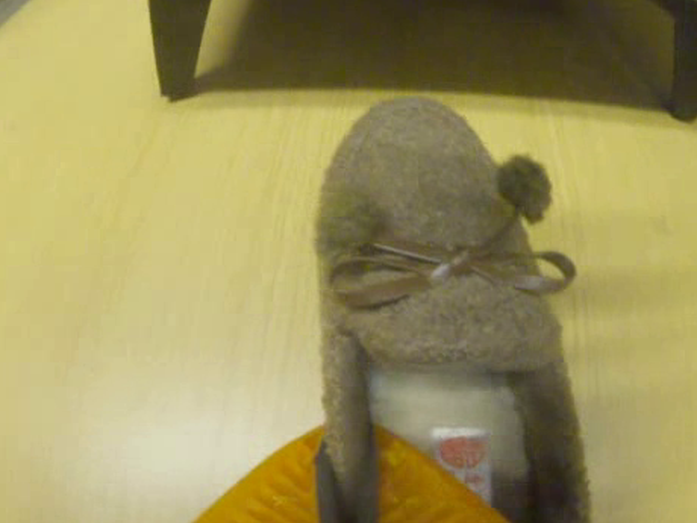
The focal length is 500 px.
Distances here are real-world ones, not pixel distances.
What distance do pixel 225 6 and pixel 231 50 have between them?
4.7cm

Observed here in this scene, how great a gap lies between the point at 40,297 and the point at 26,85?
15.5cm

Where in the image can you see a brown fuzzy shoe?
[437,290]

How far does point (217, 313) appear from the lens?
17.7cm

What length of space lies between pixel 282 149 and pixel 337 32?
90 mm

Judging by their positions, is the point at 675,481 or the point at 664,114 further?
the point at 664,114

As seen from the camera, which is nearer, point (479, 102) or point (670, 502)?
point (670, 502)

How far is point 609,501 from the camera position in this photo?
0.14 m

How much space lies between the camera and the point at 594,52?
239mm

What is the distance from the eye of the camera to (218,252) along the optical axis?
185mm

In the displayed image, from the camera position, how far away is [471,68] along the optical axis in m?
0.23

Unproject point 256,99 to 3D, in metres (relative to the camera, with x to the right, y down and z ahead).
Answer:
(-0.042, -0.085, 0.214)

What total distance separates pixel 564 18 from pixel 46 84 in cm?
30.9

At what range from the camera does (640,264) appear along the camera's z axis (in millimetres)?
183

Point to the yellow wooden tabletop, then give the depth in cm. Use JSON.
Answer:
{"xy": [12, 290], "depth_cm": 17.5}

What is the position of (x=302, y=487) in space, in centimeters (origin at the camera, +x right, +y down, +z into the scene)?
(-1.2, 6.4, 11.0)

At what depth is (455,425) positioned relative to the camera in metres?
0.15

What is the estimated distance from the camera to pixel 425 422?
0.15 meters
